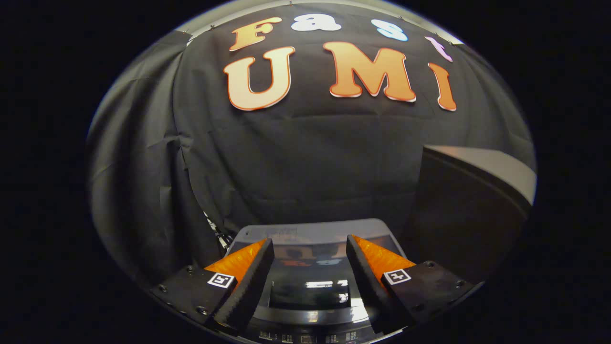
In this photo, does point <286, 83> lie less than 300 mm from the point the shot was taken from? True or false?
False.
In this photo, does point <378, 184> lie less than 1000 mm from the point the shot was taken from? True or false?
True.
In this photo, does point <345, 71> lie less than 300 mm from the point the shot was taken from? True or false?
False.
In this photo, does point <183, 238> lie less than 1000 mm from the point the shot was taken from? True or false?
True.
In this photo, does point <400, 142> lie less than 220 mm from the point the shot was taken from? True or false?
False.
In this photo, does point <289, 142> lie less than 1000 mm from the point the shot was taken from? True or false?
True.
